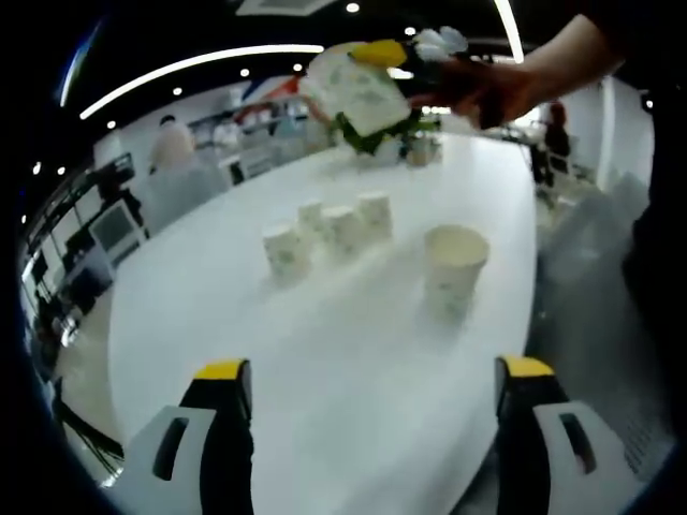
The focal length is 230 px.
| estimated depth of the table seen at (323,355) | 23.5 centimetres |
| est. distance the spot at pixel (547,243) to the table seen at (323,355) | 40.6 centimetres |
| distance camera to the spot at pixel (252,167) | 238.2 centimetres |
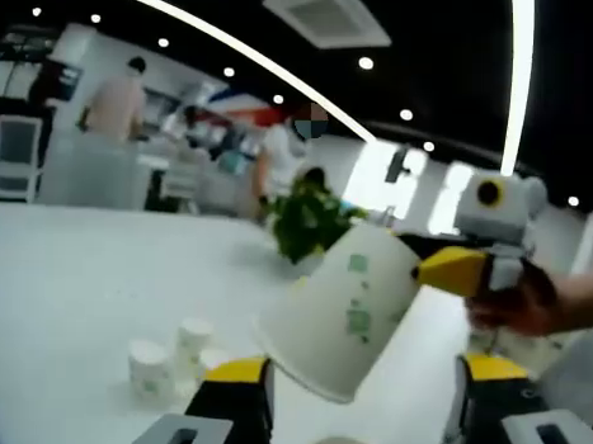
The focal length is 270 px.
| estimated depth of the spot at pixel (179,265) | 68.5 centimetres |
| est. distance the spot at pixel (542,232) to the spot at pixel (179,265) | 549.3 centimetres |
| distance camera to the spot at pixel (196,306) | 52.8 centimetres |
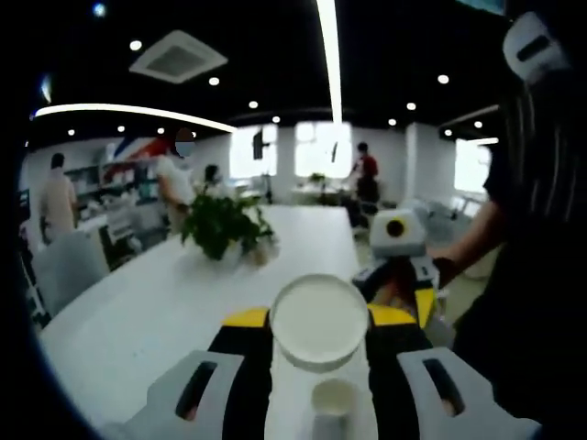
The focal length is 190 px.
| estimated depth of the leaf-printed white paper cup seen at (319,321) | 9.1 centimetres |
| est. distance the spot at pixel (462,137) to the leaf-printed white paper cup seen at (319,321) | 585.1 centimetres |
| distance camera to the spot at pixel (351,132) | 485.0 centimetres |
